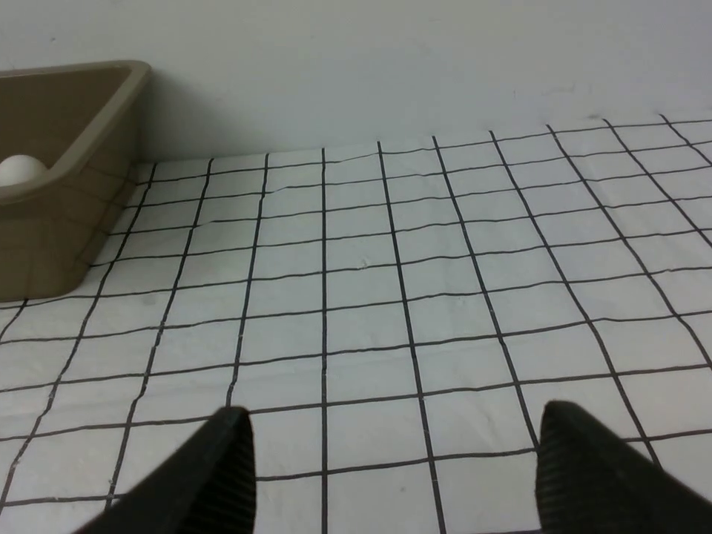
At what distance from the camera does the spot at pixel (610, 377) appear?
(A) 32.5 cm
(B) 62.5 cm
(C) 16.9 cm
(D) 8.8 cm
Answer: A
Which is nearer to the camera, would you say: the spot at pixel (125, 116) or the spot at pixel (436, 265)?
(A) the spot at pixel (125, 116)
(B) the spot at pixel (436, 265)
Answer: B
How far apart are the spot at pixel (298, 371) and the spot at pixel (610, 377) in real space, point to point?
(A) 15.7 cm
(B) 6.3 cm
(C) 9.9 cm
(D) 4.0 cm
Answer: A
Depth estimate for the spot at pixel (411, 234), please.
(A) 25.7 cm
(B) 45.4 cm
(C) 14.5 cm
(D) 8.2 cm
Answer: B
